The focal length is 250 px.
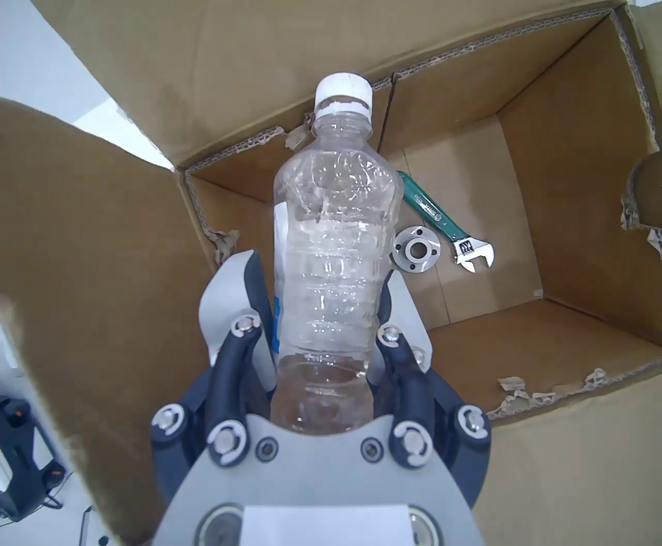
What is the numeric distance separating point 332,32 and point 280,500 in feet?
0.63

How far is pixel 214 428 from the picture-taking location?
0.198ft

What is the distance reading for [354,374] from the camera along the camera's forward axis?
11.6 cm

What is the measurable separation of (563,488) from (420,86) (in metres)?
0.29

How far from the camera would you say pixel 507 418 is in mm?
160

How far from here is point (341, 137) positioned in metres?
0.12

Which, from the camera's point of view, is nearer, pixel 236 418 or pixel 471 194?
pixel 236 418

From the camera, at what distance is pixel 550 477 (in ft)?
0.47

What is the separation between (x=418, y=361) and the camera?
0.295 feet

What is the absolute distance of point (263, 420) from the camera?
0.07m

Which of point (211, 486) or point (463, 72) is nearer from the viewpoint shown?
point (211, 486)

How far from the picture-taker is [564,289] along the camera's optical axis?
252 mm

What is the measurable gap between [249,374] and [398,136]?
10.14 inches

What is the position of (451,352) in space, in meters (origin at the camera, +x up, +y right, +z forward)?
(-0.079, 0.132, 0.250)

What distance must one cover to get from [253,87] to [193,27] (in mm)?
40

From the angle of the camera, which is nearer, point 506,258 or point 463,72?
point 463,72

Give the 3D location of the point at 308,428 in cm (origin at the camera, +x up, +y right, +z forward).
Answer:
(-7.1, -0.7, 11.2)

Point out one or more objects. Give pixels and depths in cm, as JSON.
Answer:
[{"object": "green-handled wrench", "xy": [434, 217], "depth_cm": 27.9}, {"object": "metal flange", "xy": [415, 248], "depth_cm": 29.8}, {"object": "bottle", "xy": [336, 206], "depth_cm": 10.9}]
